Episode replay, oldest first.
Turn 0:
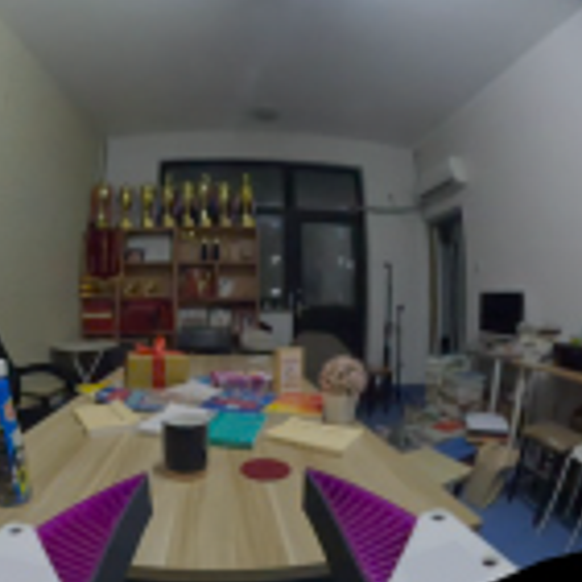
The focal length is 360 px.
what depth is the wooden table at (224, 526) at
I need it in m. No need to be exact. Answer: 0.4 metres
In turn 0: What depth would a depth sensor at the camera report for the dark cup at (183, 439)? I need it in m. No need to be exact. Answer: 0.5 metres
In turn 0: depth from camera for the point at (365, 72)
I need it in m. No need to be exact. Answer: 2.8 metres
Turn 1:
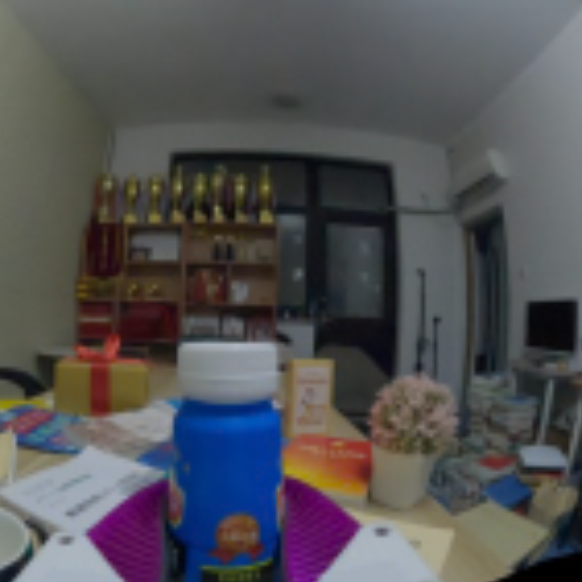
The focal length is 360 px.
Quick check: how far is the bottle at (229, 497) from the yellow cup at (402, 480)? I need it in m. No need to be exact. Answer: 0.3 metres
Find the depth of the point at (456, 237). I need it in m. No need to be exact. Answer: 4.0 metres
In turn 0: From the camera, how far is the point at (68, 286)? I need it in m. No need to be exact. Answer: 2.9 metres
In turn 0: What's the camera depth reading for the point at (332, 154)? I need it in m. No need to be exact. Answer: 4.3 metres
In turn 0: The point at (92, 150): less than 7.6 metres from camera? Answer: yes
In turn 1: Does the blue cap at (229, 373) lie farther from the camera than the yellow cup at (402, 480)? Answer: no
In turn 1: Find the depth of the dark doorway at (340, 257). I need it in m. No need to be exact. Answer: 3.7 metres
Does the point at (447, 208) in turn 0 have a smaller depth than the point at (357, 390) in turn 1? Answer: no
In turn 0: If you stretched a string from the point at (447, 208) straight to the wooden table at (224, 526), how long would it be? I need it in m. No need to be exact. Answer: 4.1 metres
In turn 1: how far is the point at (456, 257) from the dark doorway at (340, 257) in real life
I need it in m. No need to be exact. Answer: 1.5 metres
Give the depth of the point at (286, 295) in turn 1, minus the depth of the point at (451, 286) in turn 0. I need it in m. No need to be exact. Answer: -0.6 metres
